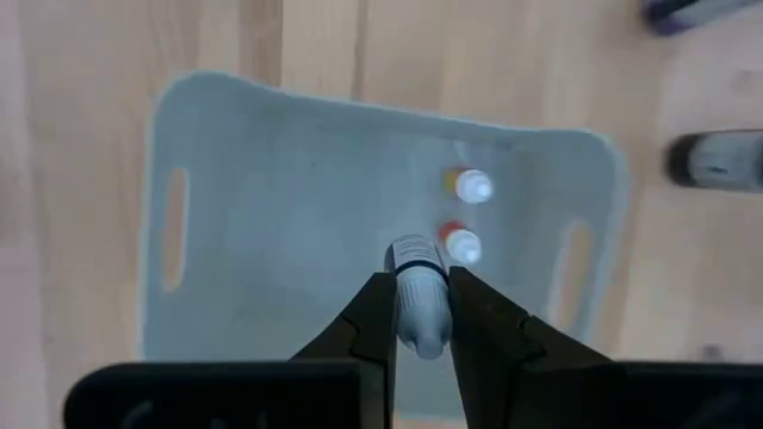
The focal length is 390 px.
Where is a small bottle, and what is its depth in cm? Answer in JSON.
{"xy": [713, 160], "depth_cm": 21.3}
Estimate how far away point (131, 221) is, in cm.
22.2
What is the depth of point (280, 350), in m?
0.24
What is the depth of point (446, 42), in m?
0.22
